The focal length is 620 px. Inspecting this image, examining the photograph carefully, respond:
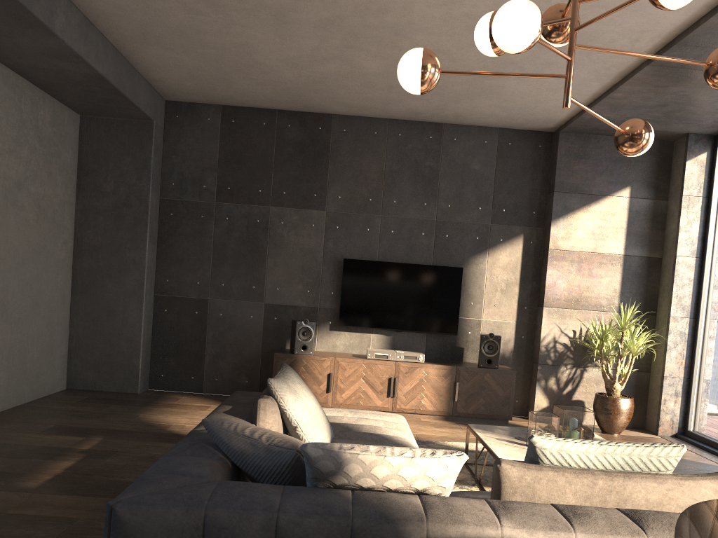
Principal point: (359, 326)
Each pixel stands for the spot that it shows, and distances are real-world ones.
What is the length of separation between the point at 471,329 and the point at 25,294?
4308 mm

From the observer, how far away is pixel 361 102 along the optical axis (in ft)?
19.8

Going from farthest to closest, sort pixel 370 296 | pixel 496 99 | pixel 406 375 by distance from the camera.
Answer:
1. pixel 370 296
2. pixel 406 375
3. pixel 496 99

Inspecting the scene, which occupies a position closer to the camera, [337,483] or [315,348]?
[337,483]

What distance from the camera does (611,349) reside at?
6089 millimetres

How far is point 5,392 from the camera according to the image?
518 centimetres

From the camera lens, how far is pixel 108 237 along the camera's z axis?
245 inches

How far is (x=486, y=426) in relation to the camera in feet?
14.6

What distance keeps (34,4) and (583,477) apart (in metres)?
4.08

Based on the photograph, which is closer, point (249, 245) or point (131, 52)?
point (131, 52)

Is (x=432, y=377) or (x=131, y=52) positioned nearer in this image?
(x=131, y=52)

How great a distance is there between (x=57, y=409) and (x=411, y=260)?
3.69 metres

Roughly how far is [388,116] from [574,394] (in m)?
3.50

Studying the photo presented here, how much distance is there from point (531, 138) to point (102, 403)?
5073 millimetres

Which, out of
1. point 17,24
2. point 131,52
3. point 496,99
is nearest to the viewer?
point 17,24

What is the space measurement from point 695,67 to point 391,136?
9.62 ft

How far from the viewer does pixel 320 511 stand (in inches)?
69.3

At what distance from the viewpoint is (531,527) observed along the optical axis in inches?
69.7

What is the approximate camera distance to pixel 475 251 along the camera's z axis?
21.7ft

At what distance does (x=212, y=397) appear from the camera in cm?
645

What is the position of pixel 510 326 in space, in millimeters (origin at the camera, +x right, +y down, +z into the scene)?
(1623, 12, 6653)

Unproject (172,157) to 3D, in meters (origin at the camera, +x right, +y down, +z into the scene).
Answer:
(-1.95, -1.77, 6.49)

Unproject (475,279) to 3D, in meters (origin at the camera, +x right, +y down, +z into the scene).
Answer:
(1.24, -0.49, 6.62)
